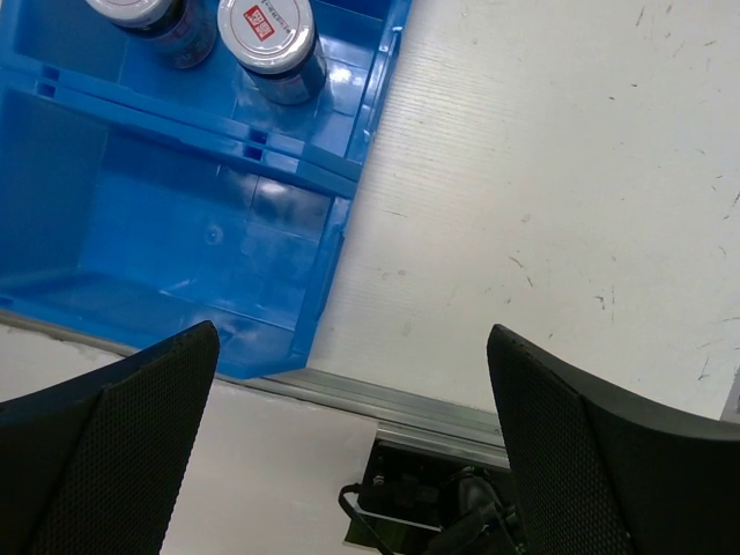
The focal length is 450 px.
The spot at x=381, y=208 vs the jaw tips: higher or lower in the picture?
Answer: The spot at x=381, y=208 is higher in the picture.
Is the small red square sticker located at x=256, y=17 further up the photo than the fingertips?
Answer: Yes.
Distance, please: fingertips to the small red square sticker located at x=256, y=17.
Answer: Estimated at 242 millimetres.
